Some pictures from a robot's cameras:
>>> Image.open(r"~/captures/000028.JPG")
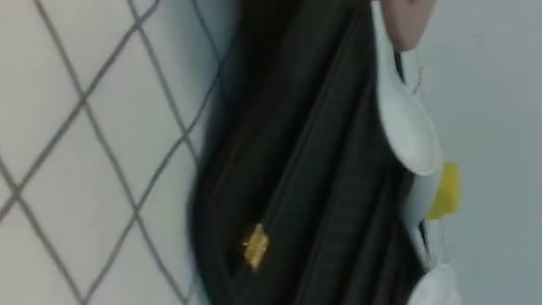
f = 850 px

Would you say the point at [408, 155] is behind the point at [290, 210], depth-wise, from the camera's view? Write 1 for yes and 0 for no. 1
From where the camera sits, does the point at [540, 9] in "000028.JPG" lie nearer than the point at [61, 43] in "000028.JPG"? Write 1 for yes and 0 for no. 0
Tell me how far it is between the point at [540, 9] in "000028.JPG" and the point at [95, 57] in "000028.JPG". It comes to 47.6 centimeters.
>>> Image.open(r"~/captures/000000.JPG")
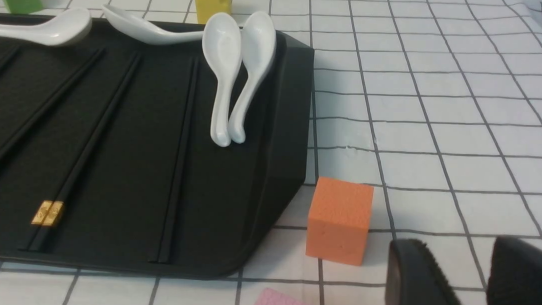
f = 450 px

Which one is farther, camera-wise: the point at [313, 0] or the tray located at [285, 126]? The point at [313, 0] is further.
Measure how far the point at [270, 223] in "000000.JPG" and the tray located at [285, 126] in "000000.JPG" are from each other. Best guess: 9.2 centimeters.
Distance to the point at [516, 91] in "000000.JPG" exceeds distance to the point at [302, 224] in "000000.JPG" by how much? About 12.8 centimeters further away.
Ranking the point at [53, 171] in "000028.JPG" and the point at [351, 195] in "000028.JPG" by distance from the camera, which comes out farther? The more distant is the point at [351, 195] in "000028.JPG".
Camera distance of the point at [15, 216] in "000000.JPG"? Depth: 32.1 centimeters.
